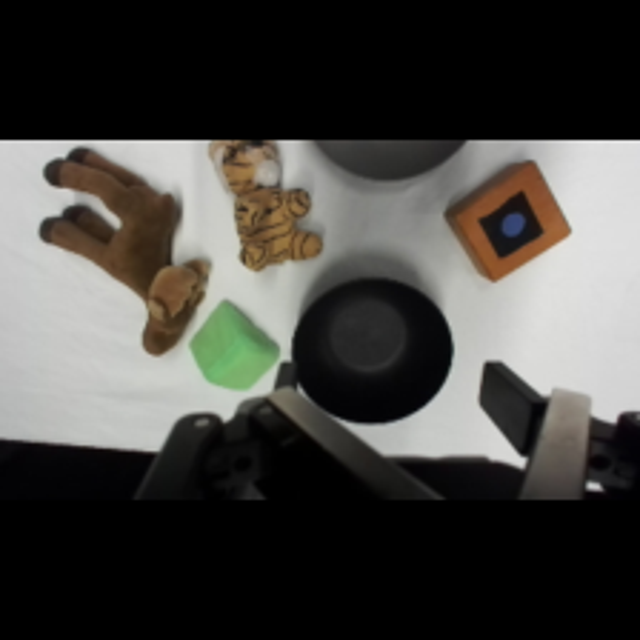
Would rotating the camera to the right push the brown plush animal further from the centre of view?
Yes.

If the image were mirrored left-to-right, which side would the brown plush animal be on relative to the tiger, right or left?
Right.

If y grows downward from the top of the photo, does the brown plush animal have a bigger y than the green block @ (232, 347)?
No.

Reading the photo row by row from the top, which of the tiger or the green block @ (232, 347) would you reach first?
The tiger.

